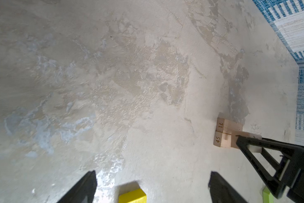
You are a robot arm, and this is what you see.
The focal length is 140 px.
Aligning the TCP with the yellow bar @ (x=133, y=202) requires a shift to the left.
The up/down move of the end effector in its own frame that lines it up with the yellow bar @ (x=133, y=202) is 0.093 m down.
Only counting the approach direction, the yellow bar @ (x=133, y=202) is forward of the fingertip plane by 0.026 m.
